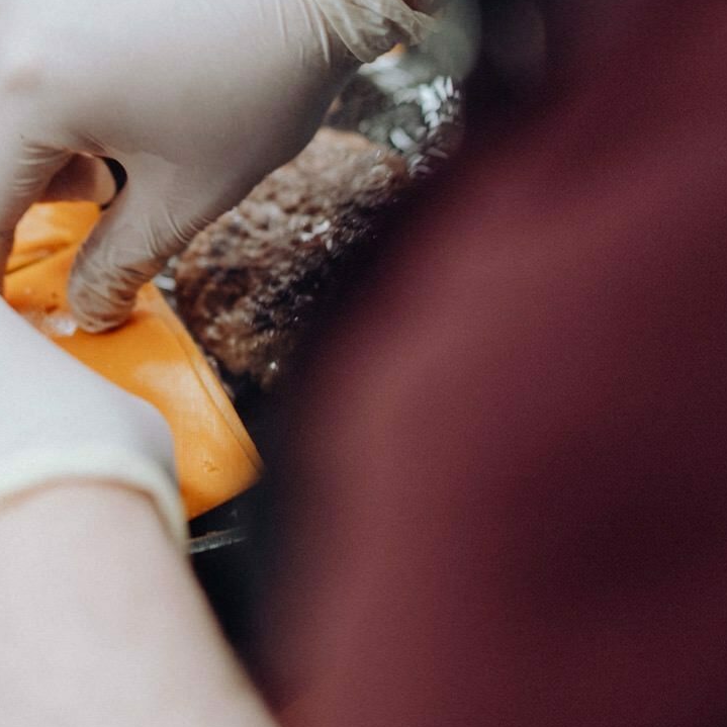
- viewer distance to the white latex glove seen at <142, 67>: 31.4 centimeters.
